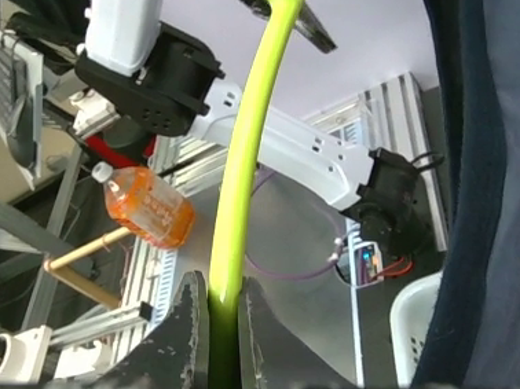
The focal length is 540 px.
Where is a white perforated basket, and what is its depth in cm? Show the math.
Position in the image: (416, 301)
Edge pixels: (396, 374), (419, 279)
Apparent size = sqrt((419 - 396)**2 + (374 - 279)**2) = 98 px
True size ~ 9.7 cm
Depth = focal length * true size / apparent size = 540 * 9.7 / 98 = 53.4 cm
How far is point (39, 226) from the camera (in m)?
2.415
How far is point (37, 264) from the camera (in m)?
2.418
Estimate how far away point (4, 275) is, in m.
2.554
